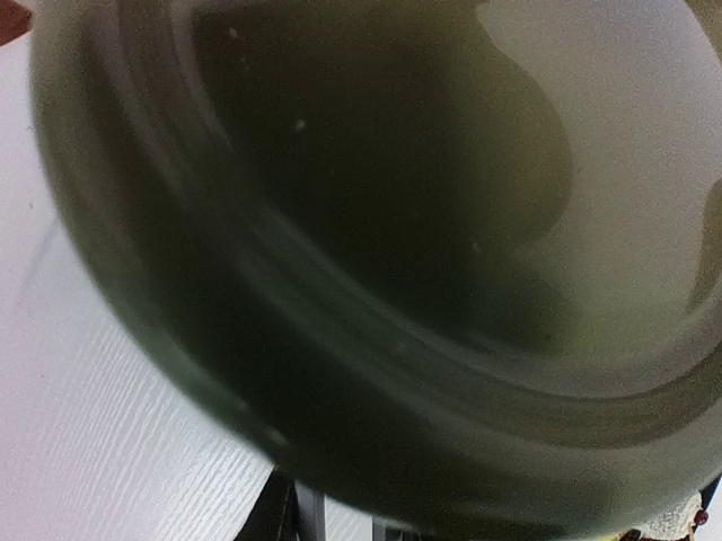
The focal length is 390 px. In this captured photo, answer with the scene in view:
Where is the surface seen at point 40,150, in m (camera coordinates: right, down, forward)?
(-0.164, -0.063, 0.150)

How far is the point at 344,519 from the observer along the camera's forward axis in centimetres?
16.4

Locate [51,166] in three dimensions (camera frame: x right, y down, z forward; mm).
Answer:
(-153, -53, 151)

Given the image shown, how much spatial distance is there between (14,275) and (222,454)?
138mm

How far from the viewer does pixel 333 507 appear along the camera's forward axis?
164mm

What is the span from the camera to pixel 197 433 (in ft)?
0.51

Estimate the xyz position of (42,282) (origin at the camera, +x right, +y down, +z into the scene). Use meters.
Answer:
(-0.150, 0.005, 0.146)

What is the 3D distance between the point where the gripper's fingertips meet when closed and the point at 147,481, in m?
0.12

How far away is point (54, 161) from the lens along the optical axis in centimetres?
15.1

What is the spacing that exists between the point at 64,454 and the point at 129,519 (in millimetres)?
45

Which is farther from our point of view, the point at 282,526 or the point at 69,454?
the point at 69,454

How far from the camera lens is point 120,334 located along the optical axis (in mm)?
153

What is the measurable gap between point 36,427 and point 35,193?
4.65 inches

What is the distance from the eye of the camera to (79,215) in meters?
0.15

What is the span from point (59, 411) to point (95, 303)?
2.31 inches

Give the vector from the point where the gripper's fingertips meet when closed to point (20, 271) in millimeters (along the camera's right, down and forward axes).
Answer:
(-164, -52, 50)

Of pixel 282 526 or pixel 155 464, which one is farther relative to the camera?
pixel 155 464

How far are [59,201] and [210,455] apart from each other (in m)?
0.14

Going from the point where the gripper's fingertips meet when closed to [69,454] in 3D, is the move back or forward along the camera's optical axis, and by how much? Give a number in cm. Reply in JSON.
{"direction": "forward", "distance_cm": 4.6}

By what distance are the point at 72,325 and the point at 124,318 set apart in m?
0.03

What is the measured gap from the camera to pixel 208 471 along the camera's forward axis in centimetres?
15.4

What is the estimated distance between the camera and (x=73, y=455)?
140 millimetres

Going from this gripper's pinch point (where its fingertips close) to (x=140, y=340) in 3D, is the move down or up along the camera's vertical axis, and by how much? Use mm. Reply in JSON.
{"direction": "up", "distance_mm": 21}

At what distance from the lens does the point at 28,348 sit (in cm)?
14.1
